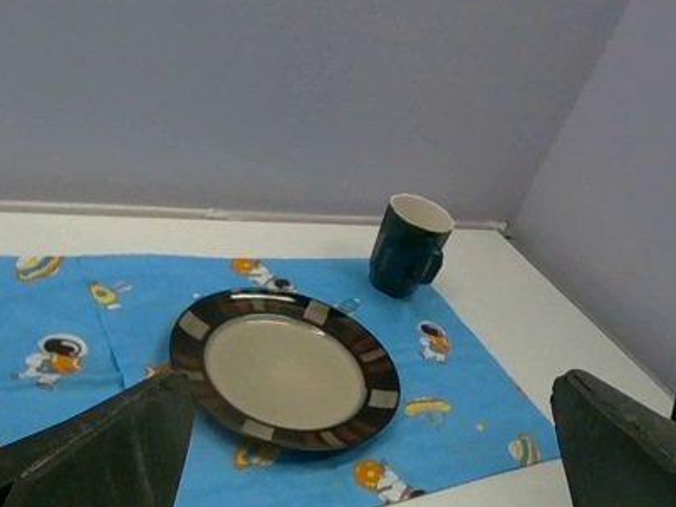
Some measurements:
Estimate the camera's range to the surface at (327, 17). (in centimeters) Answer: 79.3 centimeters
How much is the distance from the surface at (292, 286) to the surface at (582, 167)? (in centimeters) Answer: 55.1 centimeters
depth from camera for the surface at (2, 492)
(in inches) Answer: 3.3 inches
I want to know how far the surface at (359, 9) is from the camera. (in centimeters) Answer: 80.4 centimeters
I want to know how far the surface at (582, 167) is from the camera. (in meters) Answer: 1.041 meters
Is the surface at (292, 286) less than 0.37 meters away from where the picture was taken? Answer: no
